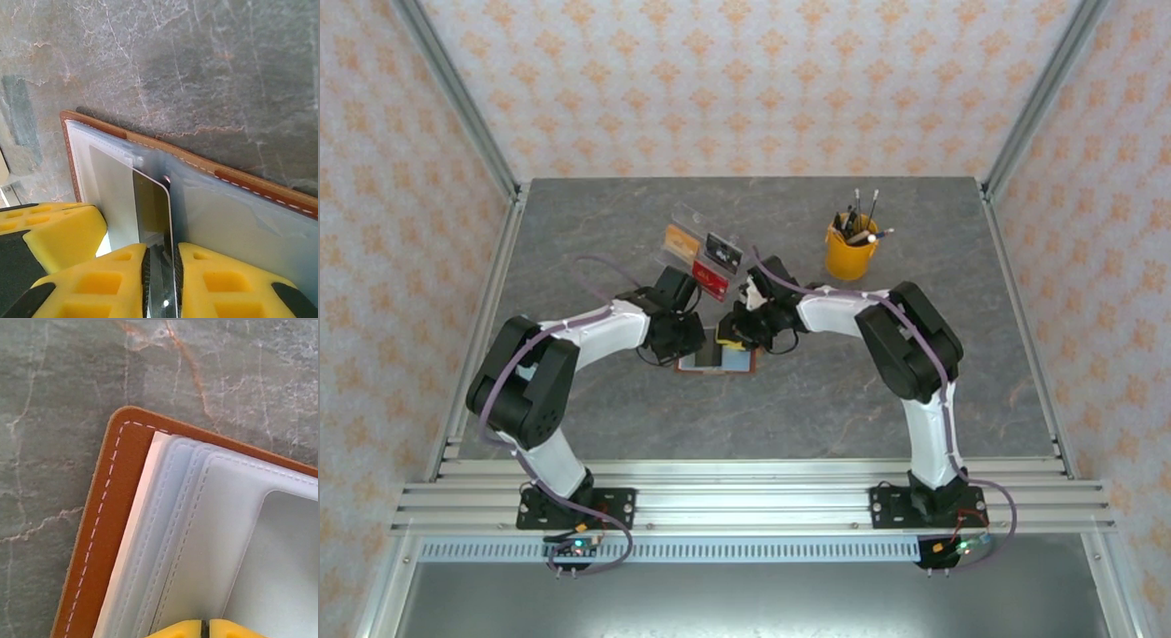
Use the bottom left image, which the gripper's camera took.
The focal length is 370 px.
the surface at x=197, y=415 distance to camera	8.9 cm
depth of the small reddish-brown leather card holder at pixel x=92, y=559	8.6 cm
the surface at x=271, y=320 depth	8.8 cm
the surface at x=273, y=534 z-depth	8.9 cm
